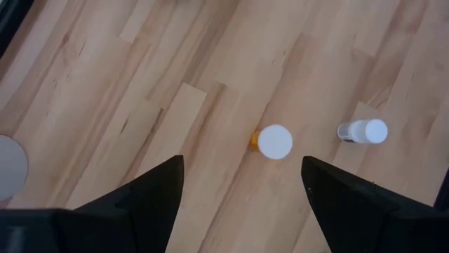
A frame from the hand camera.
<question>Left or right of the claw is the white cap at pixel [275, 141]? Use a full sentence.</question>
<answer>The white cap at pixel [275, 141] lies to the gripper's right.</answer>
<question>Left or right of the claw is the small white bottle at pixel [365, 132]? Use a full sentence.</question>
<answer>The small white bottle at pixel [365, 132] lies to the gripper's right.</answer>
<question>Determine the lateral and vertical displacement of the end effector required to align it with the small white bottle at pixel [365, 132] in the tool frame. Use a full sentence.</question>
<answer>The alignment correction needed for the small white bottle at pixel [365, 132] in the gripper's frame is 18.3cm to the right and 5.6cm down.</answer>
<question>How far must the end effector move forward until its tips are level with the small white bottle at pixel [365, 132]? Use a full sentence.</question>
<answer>To be level with the small white bottle at pixel [365, 132], the gripper must still advance 19.6cm.</answer>
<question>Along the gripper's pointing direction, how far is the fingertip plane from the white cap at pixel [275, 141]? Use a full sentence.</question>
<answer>The remaining forward travel before the fingers are even with the white cap at pixel [275, 141] is 17.5cm.</answer>
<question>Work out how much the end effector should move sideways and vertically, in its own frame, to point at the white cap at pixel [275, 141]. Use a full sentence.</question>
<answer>To line the gripper up with the white cap at pixel [275, 141] in its own frame, it should move 5.3cm to the right and 6.1cm down.</answer>
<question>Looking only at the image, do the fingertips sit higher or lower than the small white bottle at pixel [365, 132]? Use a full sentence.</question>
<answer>In the image, the fingertips appear lower than the small white bottle at pixel [365, 132].</answer>
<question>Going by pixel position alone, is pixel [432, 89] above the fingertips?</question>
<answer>Yes.</answer>
